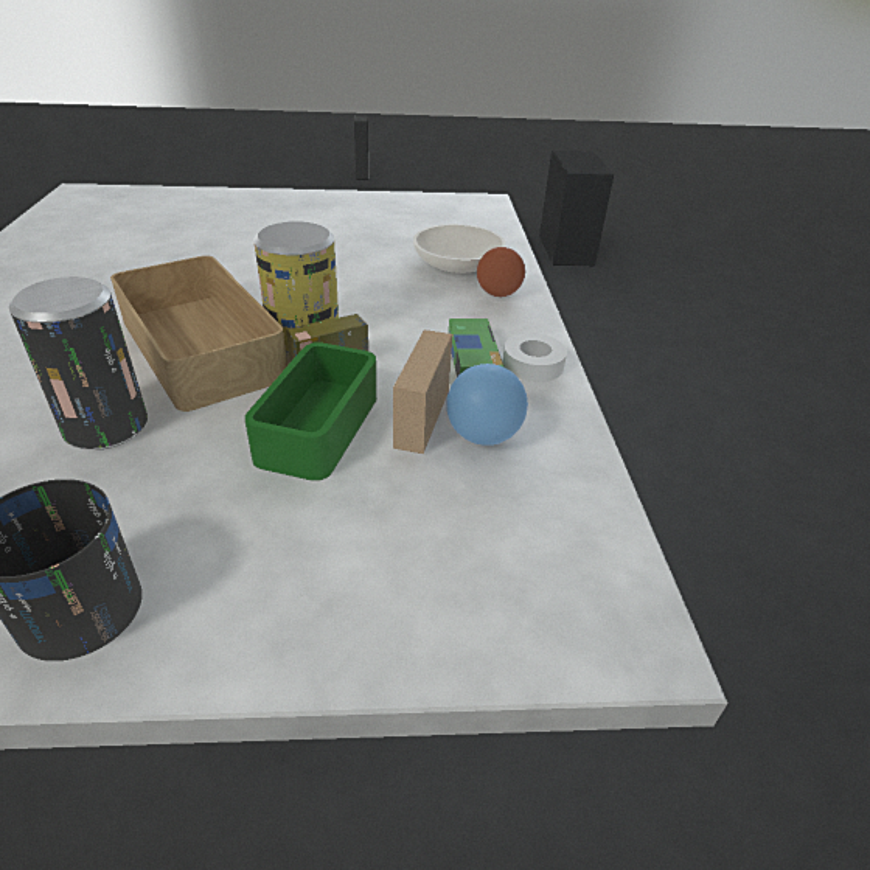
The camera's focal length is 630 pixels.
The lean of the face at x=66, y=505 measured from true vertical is 0 degrees.
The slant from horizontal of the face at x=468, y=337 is 0 degrees.
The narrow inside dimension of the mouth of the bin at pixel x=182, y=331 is 10.0 centimeters.
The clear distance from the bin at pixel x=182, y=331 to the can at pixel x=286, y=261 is 0.6 centimeters.
